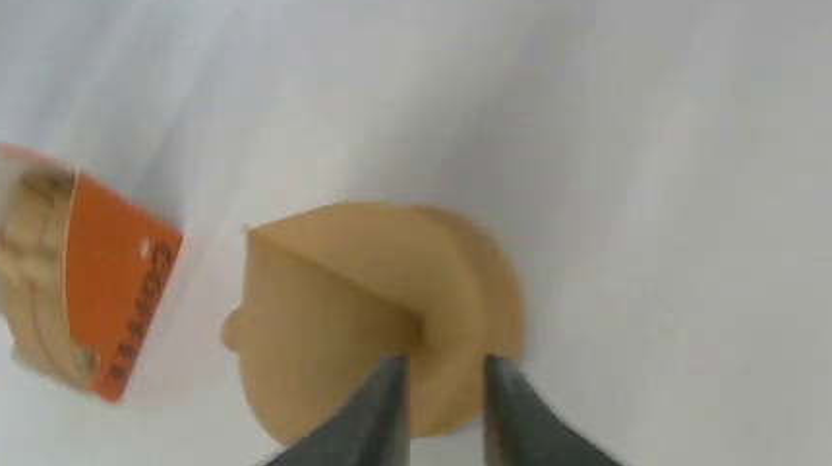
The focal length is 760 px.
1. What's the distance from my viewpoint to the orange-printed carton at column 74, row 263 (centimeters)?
42.1
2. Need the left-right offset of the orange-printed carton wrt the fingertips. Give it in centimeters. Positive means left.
20.9
